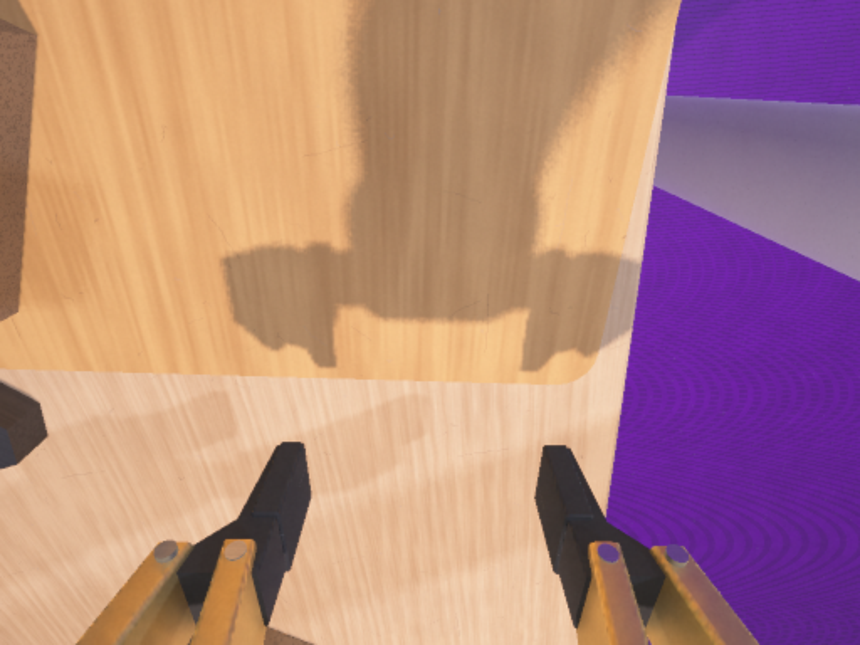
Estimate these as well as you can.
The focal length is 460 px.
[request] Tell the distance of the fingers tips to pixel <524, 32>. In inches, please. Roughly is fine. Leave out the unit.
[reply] 5
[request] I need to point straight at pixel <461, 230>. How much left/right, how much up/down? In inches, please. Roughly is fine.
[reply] right 0, then up 2
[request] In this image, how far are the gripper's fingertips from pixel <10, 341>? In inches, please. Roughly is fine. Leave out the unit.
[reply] 7
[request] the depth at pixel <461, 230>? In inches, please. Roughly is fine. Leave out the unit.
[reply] 6
